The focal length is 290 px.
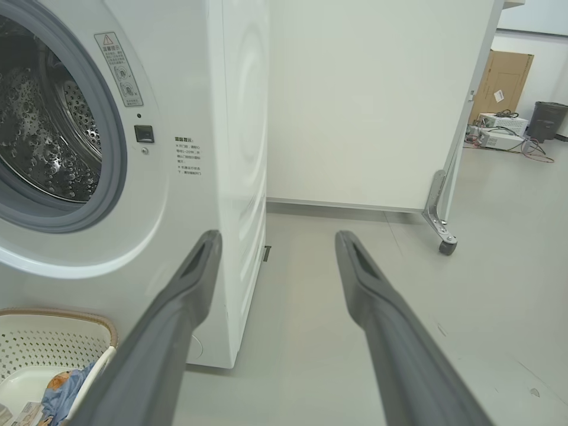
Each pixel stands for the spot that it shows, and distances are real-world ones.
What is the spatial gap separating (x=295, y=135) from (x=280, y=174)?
157 millimetres

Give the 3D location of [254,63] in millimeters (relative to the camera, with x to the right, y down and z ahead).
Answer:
(-52, -257, 509)

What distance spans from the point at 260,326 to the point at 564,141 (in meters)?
3.94

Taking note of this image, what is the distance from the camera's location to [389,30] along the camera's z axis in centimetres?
89.6

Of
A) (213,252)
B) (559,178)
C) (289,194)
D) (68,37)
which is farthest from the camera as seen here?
(559,178)

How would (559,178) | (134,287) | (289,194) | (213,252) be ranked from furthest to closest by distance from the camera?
(559,178), (289,194), (134,287), (213,252)

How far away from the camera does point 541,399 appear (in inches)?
21.54

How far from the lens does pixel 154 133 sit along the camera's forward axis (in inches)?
13.97

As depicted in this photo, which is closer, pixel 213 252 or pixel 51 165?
pixel 213 252

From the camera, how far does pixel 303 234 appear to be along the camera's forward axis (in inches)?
44.06

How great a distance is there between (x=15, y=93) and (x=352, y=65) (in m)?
0.86

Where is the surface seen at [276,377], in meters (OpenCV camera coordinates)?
(-0.018, 0.336, 0.567)

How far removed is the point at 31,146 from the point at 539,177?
247.2 centimetres

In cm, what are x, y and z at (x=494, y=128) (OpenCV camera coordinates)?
(211.5, -84.8, 304.6)

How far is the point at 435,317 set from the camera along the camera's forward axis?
0.75 metres

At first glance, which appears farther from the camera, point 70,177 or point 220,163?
point 70,177

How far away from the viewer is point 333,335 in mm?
677

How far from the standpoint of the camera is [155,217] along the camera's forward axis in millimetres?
399

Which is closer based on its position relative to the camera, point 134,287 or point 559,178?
point 134,287

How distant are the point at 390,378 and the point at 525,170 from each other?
8.283 ft

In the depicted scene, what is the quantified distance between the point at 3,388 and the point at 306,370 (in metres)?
0.60

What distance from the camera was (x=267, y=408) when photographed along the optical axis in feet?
1.67

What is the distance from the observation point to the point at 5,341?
1.605ft
